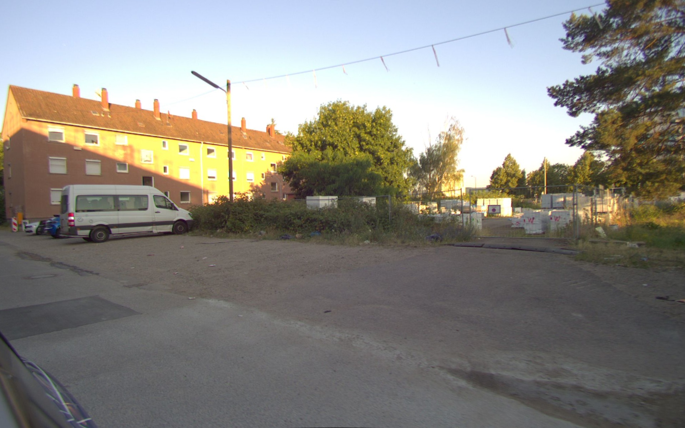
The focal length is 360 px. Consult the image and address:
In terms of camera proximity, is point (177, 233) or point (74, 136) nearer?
point (177, 233)

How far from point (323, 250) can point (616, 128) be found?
15.8 m

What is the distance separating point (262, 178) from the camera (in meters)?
51.2

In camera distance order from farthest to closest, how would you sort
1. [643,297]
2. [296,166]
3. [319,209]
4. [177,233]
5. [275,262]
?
[296,166] > [177,233] > [319,209] > [275,262] > [643,297]

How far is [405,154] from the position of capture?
1296 inches

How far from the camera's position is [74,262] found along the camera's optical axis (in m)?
10.5

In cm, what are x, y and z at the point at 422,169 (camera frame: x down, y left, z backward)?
(-540, -1109, -4624)

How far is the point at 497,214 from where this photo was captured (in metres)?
42.5

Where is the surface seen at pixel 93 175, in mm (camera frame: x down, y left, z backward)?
(-3597, 24060, -35120)

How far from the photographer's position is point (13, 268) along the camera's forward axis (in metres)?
9.55

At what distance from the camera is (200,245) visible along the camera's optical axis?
1363 cm

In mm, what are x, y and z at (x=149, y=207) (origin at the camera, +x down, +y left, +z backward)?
(-293, 9918, -18804)

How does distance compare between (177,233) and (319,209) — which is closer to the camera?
(319,209)

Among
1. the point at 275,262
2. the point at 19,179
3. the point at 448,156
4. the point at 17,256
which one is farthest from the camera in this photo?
the point at 448,156

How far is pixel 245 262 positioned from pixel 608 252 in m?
9.18

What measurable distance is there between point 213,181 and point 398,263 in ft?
134

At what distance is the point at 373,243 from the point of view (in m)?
12.0

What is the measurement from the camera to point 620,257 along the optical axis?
27.7 ft

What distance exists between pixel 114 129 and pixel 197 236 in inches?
1039

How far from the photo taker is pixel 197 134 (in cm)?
4459

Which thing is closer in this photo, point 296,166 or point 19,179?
point 296,166

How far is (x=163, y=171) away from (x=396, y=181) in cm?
2688

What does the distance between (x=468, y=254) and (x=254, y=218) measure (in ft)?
40.9
